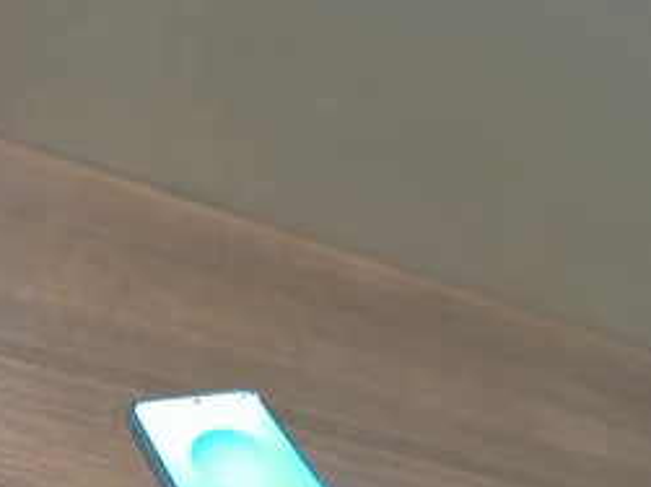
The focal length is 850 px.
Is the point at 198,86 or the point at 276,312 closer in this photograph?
the point at 276,312

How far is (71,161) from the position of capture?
2.000 feet

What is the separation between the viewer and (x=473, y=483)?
1.391ft

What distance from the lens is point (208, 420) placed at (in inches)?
15.35

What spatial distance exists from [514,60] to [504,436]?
0.843 feet

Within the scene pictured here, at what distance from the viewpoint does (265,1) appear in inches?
22.36

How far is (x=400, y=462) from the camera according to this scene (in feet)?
1.375

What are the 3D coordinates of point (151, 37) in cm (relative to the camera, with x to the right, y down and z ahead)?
(-11.7, -13.7, 57.9)

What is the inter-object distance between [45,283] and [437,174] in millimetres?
291

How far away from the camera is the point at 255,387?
17.16 inches

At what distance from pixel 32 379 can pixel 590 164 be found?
1.358 feet

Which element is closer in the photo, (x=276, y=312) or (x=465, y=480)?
(x=465, y=480)

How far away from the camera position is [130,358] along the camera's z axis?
0.420 metres

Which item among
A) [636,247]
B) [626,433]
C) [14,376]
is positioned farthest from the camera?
[636,247]

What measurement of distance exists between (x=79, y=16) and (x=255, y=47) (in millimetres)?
119

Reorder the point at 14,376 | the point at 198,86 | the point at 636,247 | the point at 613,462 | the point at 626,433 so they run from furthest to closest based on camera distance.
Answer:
the point at 636,247, the point at 198,86, the point at 626,433, the point at 613,462, the point at 14,376

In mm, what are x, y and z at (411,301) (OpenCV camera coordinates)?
(60, 42, 592)

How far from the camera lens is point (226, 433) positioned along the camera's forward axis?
38.6 cm

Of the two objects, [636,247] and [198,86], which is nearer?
[198,86]

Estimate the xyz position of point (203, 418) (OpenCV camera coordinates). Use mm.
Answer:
(-57, 83, 391)

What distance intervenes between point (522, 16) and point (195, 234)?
26.0cm

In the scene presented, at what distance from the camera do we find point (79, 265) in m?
0.484

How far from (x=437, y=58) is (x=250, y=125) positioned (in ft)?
0.447
